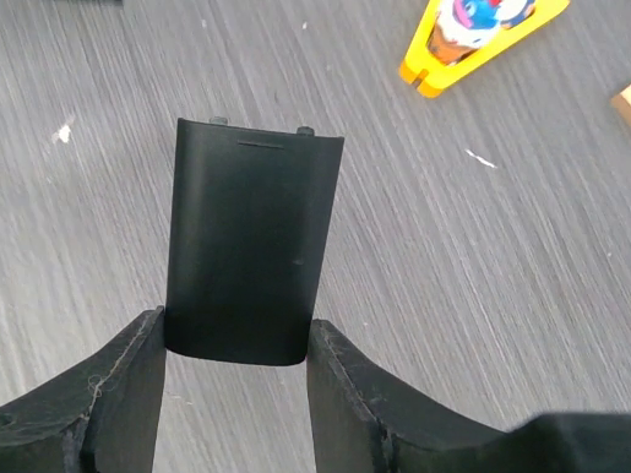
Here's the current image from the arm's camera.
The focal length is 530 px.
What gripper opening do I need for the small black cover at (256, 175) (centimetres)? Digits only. 3.8
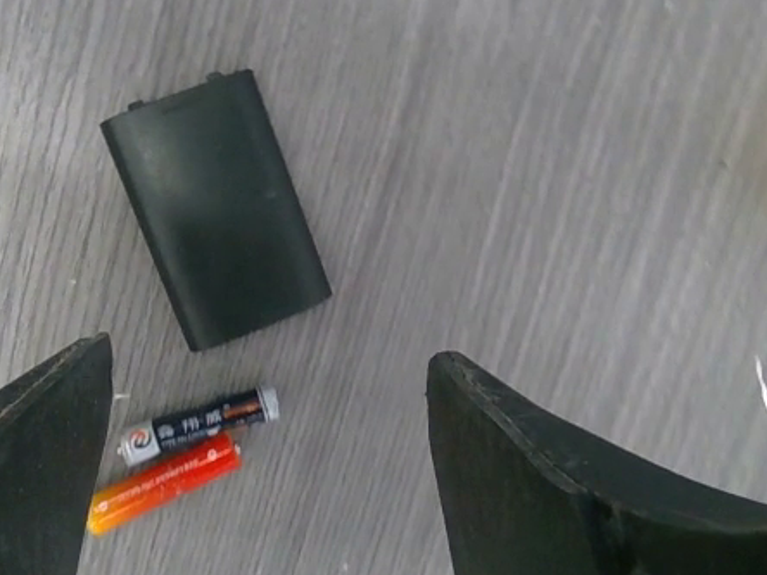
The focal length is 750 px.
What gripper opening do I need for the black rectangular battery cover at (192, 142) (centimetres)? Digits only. 3.8
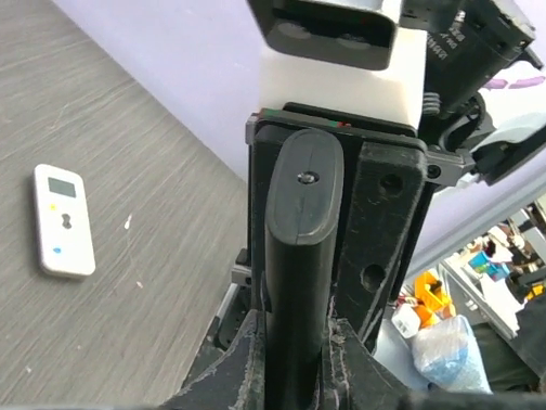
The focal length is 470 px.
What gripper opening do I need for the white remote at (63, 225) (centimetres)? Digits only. 4.9
